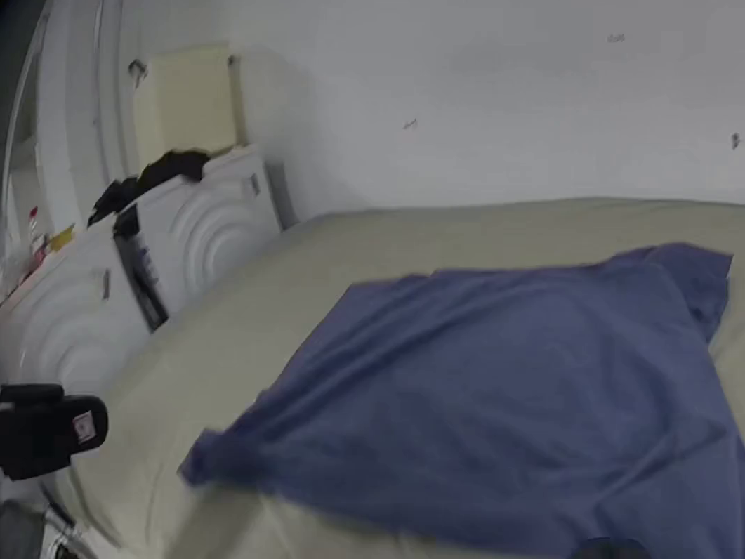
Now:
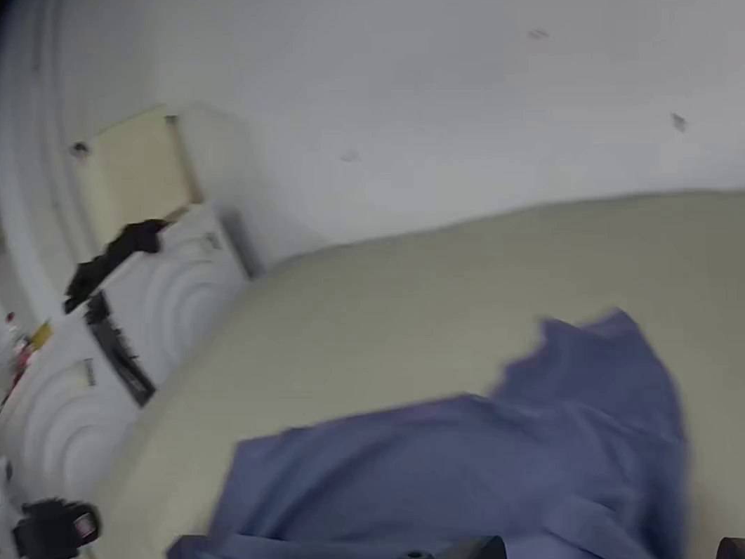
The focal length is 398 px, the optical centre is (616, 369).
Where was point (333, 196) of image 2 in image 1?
[383, 161]
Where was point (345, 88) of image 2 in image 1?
[416, 56]
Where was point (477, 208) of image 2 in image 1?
[528, 193]
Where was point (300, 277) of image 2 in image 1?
[340, 231]
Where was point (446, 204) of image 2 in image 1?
[497, 185]
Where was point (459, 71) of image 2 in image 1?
[532, 59]
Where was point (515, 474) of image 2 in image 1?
[589, 411]
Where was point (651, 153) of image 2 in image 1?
[704, 165]
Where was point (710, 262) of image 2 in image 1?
out of view
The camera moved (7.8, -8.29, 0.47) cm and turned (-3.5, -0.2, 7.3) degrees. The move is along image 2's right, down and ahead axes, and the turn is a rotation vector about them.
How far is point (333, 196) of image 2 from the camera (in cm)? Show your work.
In image 1: (383, 161)
Lens distortion: too large to triangulate
Depth by eye ≈ 100.8 cm
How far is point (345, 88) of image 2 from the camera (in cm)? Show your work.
In image 1: (416, 56)
Lens distortion: too large to triangulate
Depth by eye ≈ 78.8 cm
